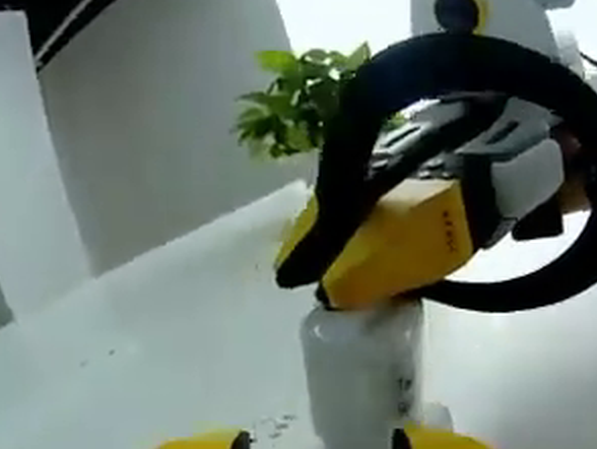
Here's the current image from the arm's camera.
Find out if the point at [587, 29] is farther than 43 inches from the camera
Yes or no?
yes

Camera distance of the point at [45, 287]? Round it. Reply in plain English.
The range from the camera to the point at [45, 287] is 267 centimetres.

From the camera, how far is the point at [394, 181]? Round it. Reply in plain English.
The distance between the lens and the point at [394, 181] is 14 centimetres.

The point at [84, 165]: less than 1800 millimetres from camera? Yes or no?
no

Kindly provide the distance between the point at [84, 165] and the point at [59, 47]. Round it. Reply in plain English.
The segment joining the point at [84, 165] and the point at [59, 47] has a length of 111 centimetres.

